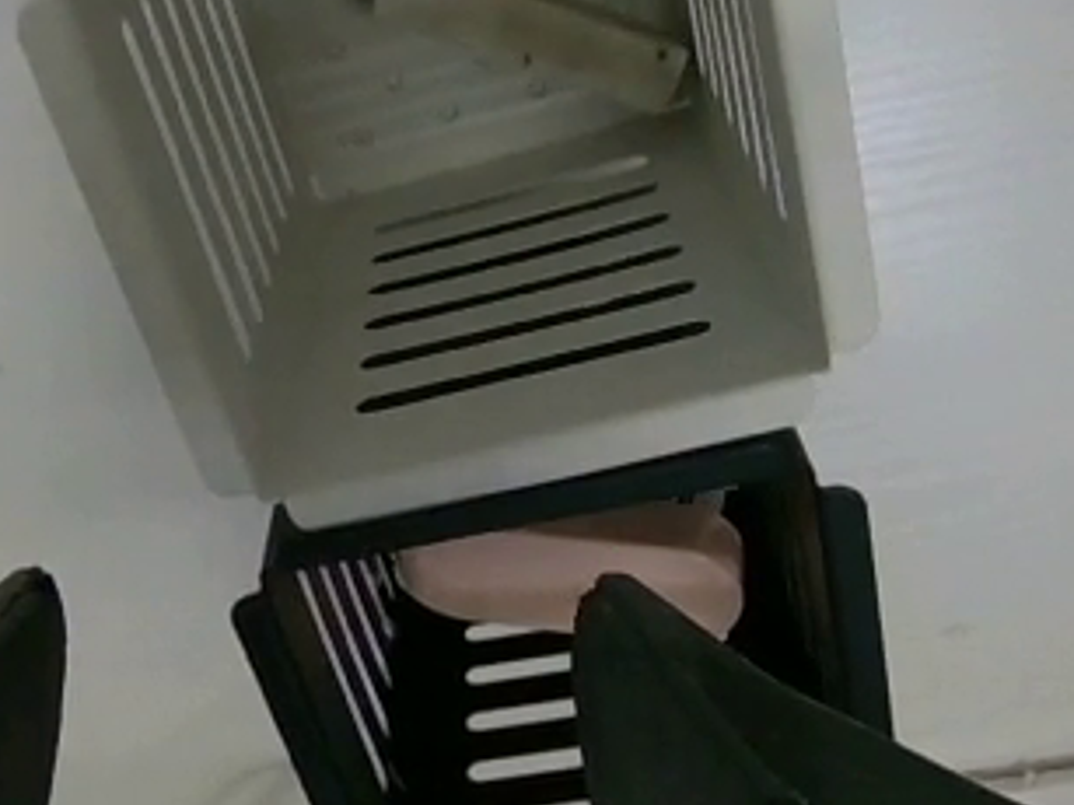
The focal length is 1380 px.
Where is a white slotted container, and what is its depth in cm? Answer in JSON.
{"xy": [425, 274], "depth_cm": 23.0}
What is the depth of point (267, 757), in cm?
35.1
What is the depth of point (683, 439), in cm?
17.3
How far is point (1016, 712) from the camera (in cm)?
33.0
